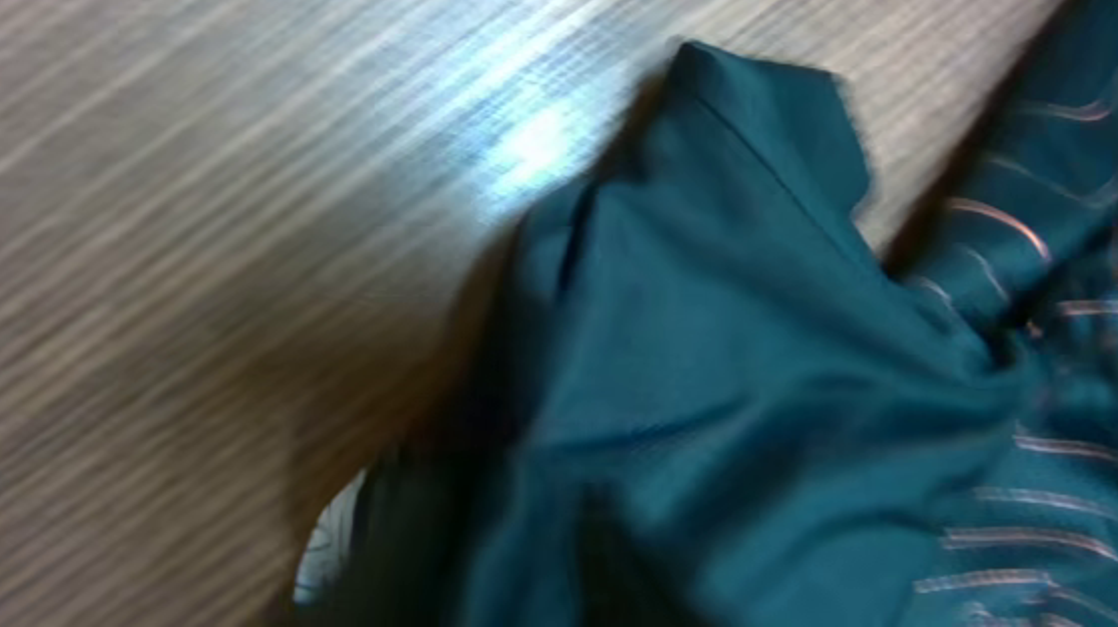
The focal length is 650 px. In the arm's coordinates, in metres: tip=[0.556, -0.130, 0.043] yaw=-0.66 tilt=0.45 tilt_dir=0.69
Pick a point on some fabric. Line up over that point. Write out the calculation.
Fabric: pixel (772, 437)
Where the gripper would land: (482, 436)
Gap right in the picture ≈ 0.061 m
Gap up in the picture ≈ -0.002 m
Picture right, in the arm's axes = (cos(yaw), sin(yaw)) = (cos(-0.66), sin(-0.66)) = (0.790, -0.613)
Picture up, in the arm's axes = (-sin(yaw), cos(yaw)) = (0.613, 0.790)
Move = gap right * picture right + gap up * picture up = 0.061 * (0.790, -0.613) + (-0.002) * (0.613, 0.790) = (0.047, -0.039) m
Target = tip + move = (0.556, -0.130) + (0.047, -0.039) = (0.603, -0.169) m
Distance to move = sqrt(0.047^2 + (-0.039)^2) = 0.061 m
Lined up already (within 0.02 m)? 0.061 >= 0.02, so no
